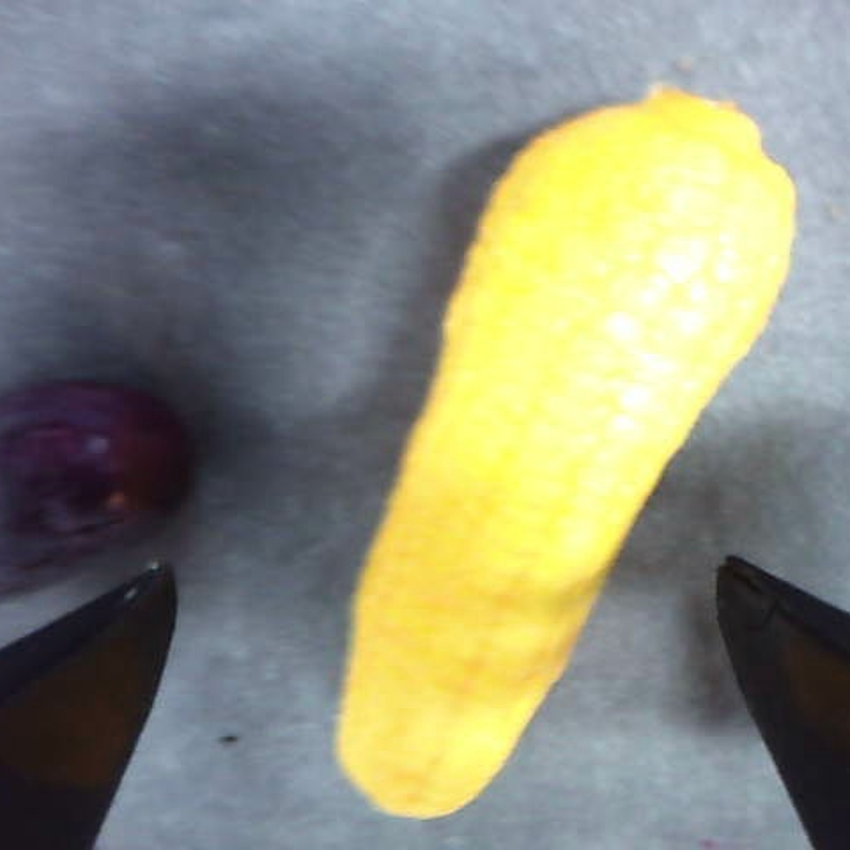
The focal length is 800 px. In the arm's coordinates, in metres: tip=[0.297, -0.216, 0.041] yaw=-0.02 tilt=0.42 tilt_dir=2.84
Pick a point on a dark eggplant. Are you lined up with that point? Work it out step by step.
Dark eggplant: pixel (38, 475)
Going straight down, the gripper lands at: (448, 588)
Offset right in the image ≈ -0.080 m
Offset up in the image ≈ 0.012 m
Image right, in the arm's axes = (cos(yaw), sin(yaw)) = (cos(-0.02), sin(-0.02)) = (1.000, -0.020)
Image up, in the arm's axes = (-sin(yaw), cos(yaw)) = (0.020, 1.000)
Move = offset right × image right + offset up × image up = -0.080 × (1.000, -0.020) + 0.012 × (0.020, 1.000) = (-0.080, 0.014) m
Goal = tip + move = (0.297, -0.216) + (-0.080, 0.014) = (0.217, -0.202) m
Length of the move = √((-0.080)² + 0.014²) = 0.081 m
Lined up (within 0.02 m)? 0.081 ≥ 0.02, so no
